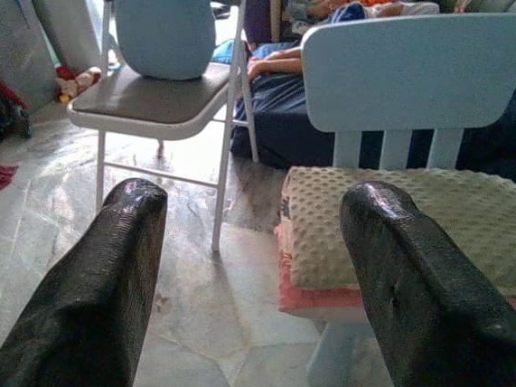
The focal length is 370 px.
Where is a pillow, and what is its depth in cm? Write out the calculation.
Position in the image: (164, 23)
Edges: (117, 21), (213, 21)
Apparent size = 213 - 117 = 96 px
True size: about 25.3 cm
Depth = focal length * true size / apparent size = 370 * 25.3 / 96 = 97.5 cm
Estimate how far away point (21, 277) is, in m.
1.044
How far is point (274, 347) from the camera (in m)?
0.846
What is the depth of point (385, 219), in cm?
7.9
